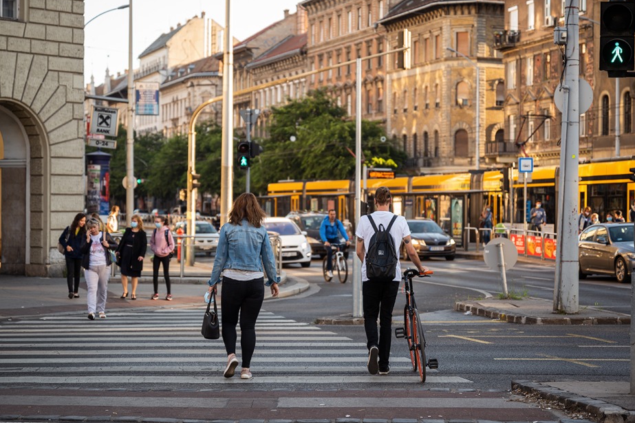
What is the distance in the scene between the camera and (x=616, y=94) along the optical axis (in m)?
59.3

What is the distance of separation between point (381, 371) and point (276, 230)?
2658cm

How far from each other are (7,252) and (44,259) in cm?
130

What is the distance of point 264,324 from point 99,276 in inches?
125

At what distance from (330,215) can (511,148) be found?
147 ft

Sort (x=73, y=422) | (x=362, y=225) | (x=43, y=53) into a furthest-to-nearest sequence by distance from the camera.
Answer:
(x=43, y=53) > (x=362, y=225) > (x=73, y=422)

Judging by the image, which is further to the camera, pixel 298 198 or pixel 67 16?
pixel 298 198

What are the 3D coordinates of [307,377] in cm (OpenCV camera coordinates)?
(-10, 160, 1123)

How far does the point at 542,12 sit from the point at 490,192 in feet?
75.3

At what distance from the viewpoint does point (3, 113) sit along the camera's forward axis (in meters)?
27.3

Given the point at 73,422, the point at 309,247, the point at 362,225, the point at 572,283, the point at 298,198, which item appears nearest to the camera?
the point at 73,422

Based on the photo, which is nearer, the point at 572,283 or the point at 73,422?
the point at 73,422

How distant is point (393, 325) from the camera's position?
54.7 feet

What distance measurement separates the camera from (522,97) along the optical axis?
2882 inches

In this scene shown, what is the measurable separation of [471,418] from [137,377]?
12.6 ft

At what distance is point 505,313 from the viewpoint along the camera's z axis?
1821 cm

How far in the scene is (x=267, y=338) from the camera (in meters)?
15.3

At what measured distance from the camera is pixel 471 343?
14.7 m

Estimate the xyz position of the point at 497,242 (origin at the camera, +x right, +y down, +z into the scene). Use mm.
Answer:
(3224, 554, 20962)

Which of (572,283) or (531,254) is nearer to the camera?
(572,283)

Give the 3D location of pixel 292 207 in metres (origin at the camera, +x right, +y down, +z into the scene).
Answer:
(-1.40, -0.23, 64.49)

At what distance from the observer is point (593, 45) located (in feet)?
208

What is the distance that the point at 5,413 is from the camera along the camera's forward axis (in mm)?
8929
